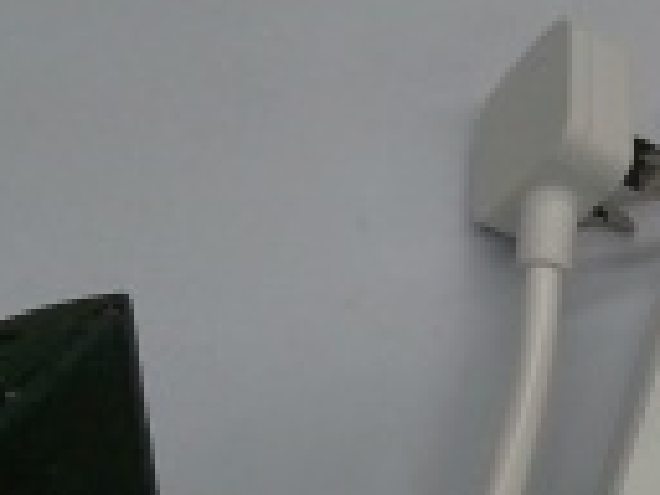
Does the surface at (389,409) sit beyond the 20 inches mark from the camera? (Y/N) N
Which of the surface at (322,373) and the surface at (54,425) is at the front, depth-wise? The surface at (54,425)
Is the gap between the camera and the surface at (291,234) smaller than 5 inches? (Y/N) N
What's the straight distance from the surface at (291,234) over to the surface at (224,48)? 2.1 inches
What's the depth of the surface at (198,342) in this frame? 8.5 inches
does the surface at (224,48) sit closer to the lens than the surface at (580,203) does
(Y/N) N
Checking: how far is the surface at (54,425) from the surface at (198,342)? 5.2 inches
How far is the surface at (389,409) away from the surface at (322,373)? 0.6 inches
